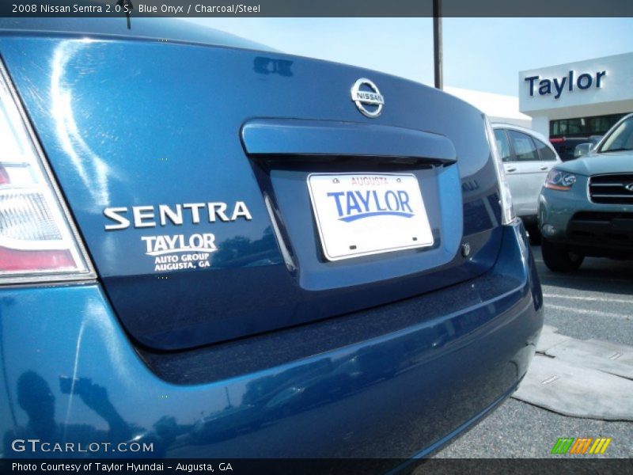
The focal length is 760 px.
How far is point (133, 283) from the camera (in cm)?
124.2
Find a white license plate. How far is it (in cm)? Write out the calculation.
Pixel: (368, 213)
Opposite edges: (312, 207), (428, 221)
Span in the image = √((428 - 312)² + (221 - 207)²) = 117 px
Real span ≈ 23.6 cm
Distance = focal length × real span / span in the image = 760 × 23.6 / 117 = 153.3 cm
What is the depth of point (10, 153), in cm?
119.7
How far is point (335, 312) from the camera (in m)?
1.453
